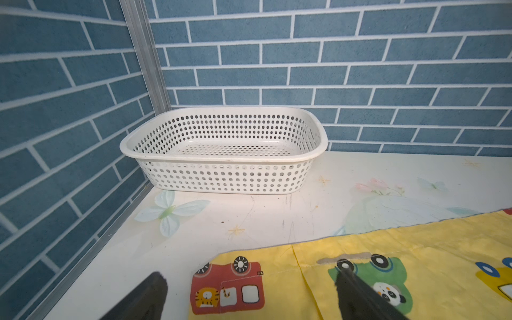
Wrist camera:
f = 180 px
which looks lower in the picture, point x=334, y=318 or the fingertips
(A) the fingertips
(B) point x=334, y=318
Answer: (B)
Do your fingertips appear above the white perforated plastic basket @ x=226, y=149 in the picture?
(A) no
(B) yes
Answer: (A)
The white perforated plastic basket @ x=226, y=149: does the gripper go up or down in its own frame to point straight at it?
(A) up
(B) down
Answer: (B)
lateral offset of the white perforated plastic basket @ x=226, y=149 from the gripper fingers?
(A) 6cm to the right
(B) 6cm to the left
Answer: (B)
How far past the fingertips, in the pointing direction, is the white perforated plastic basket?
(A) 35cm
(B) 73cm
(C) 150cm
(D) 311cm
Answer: (A)
